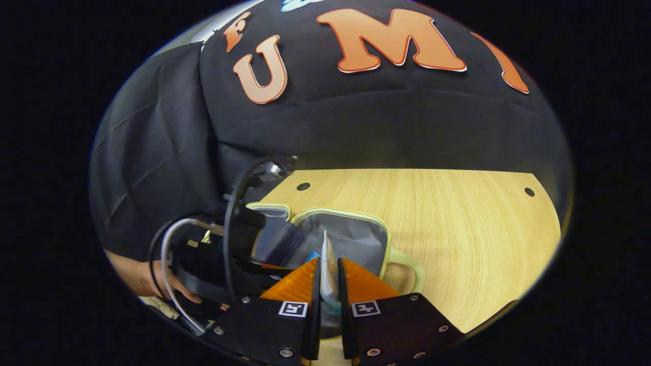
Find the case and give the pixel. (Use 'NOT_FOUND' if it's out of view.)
(351, 217)
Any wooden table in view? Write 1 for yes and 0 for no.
1
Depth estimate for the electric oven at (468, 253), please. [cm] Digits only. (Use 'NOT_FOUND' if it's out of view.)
NOT_FOUND
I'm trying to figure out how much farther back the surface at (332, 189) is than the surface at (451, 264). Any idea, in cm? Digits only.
32.6
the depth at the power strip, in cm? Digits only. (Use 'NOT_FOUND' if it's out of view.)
NOT_FOUND
